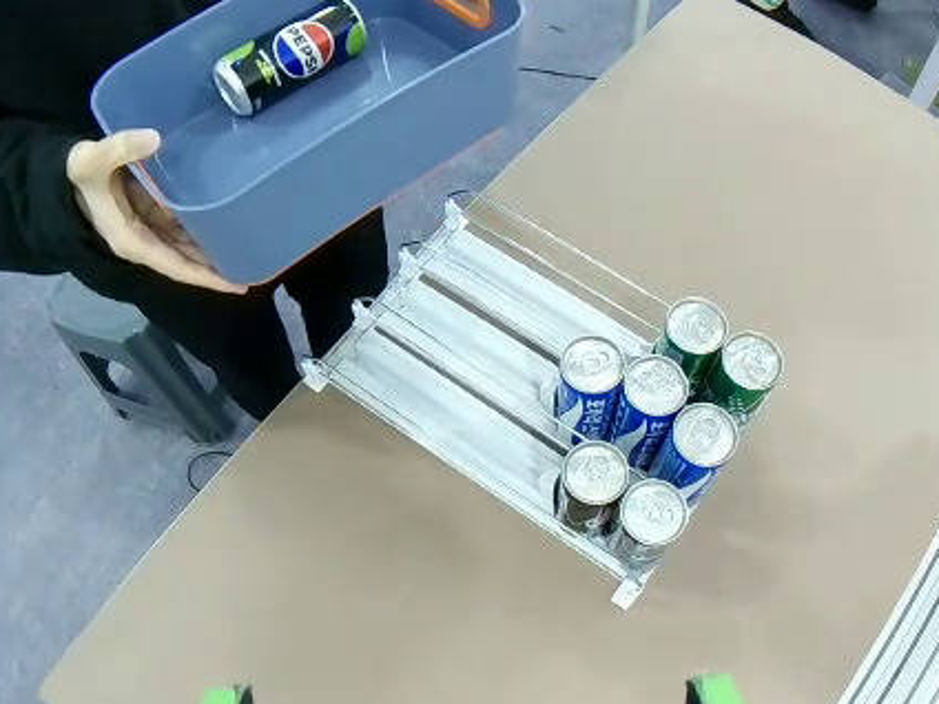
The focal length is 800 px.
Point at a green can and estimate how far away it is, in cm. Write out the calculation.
Pixel: (743, 377)
Endpoints: (720, 357), (769, 392)
Span in pixels = sqrt((769 - 720)^2 + (392 - 357)^2) = 60 px
Real span: about 4.8 cm
Distance = focal length * real span / span in pixels = 800 * 4.8 / 60 = 64.0 cm
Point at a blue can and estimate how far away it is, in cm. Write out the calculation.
Pixel: (654, 381)
Endpoints: (620, 396), (671, 423)
Span in pixels = sqrt((671 - 620)^2 + (423 - 396)^2) = 58 px
Real span: about 4.6 cm
Distance = focal length * real span / span in pixels = 800 * 4.6 / 58 = 63.4 cm
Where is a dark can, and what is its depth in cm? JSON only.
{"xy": [275, 65], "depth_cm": 53.8}
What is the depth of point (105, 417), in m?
1.759
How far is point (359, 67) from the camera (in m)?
0.589
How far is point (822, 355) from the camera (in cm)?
75.8
